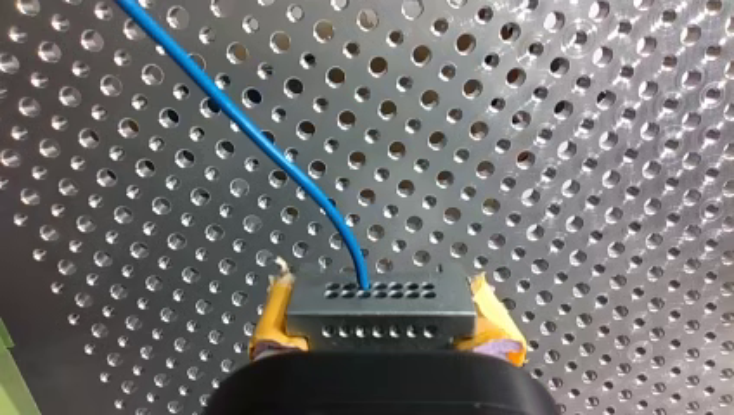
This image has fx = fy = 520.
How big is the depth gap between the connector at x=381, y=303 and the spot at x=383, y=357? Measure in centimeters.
3.2 cm
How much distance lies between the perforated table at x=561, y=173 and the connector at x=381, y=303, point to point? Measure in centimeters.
17.7 cm
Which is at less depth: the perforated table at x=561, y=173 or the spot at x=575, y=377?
the perforated table at x=561, y=173
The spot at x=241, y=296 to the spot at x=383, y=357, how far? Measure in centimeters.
21.6 cm
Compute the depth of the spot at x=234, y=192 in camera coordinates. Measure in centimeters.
26.0 cm
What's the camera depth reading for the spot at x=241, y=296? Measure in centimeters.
28.5 cm
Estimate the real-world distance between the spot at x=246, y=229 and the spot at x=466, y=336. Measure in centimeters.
17.6 cm
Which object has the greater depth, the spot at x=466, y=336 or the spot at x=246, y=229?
the spot at x=246, y=229
